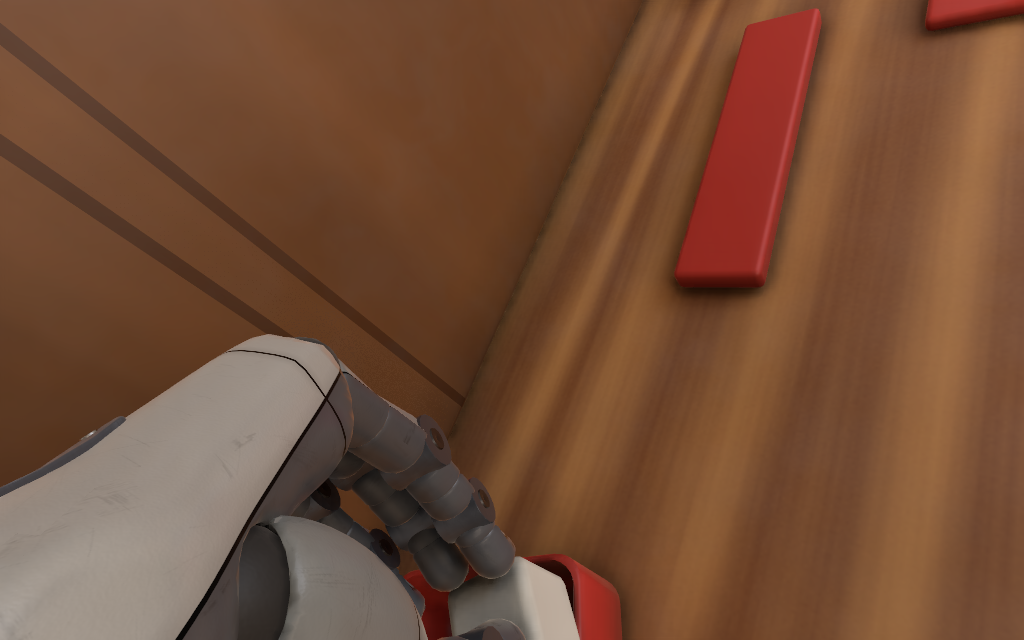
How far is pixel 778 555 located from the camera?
217mm

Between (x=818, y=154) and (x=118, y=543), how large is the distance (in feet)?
1.044

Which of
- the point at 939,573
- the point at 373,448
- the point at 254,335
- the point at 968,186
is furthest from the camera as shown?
the point at 968,186

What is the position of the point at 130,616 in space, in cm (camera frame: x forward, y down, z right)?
(6.8, 3.2, -4.1)

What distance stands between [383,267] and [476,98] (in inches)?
4.19

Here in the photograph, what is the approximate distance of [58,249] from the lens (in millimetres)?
183

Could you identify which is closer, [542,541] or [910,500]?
[910,500]

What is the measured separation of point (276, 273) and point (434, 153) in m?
0.102

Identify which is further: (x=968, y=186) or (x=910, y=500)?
(x=968, y=186)

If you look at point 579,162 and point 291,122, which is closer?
point 291,122

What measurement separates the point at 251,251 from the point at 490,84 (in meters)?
0.163

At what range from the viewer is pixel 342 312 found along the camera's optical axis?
26.3cm

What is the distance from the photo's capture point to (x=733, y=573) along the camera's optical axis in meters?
0.221

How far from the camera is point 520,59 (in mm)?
346

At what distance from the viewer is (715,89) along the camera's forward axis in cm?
36.5

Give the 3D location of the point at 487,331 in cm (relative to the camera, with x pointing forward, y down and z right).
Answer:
(33.8, 0.6, -1.3)

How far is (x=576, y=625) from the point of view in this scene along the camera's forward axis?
19.9cm

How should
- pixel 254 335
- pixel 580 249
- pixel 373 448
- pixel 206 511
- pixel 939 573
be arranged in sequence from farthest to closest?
pixel 580 249 → pixel 254 335 → pixel 939 573 → pixel 373 448 → pixel 206 511

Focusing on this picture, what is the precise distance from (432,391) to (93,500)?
0.233 m

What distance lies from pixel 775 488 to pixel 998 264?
118mm

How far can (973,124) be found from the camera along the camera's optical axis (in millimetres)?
268

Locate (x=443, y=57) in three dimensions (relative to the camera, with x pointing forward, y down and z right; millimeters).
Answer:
(300, -126, -33)

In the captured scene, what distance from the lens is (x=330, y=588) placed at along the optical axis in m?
0.091
